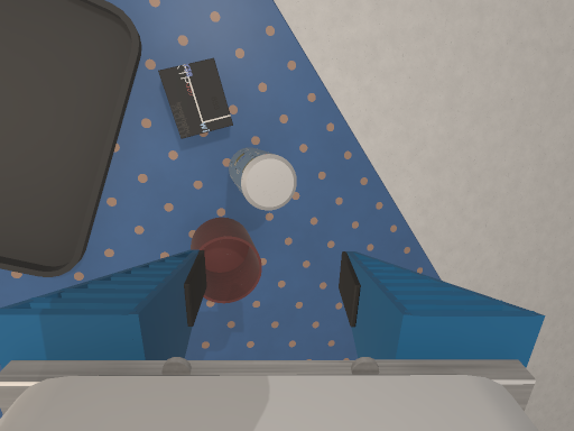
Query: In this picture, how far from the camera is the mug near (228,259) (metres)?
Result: It's about 0.455 metres away.
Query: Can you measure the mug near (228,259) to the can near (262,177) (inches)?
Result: ~7.2 inches
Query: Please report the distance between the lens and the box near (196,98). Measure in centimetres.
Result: Estimated at 36.5 centimetres.
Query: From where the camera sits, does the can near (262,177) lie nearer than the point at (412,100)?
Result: yes
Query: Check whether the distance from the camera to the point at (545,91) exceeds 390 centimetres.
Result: no
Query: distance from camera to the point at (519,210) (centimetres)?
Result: About 174.0 centimetres from the camera.
